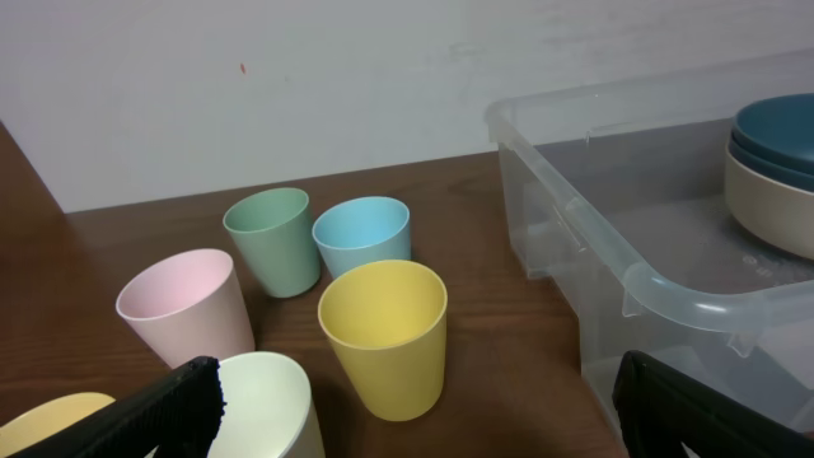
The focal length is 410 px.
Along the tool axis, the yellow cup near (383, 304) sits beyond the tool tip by 6.4 inches.
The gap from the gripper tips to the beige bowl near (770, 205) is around 13.6 inches.
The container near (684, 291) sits 4.5 inches from the gripper's fingertips.
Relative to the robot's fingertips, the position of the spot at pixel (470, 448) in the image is lower.
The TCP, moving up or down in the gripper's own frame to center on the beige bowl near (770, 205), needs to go 1.8 inches down.
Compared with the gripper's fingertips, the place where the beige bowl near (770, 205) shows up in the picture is higher.
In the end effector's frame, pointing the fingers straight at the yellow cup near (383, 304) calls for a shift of 0.7 inches to the left and 3.9 inches down.
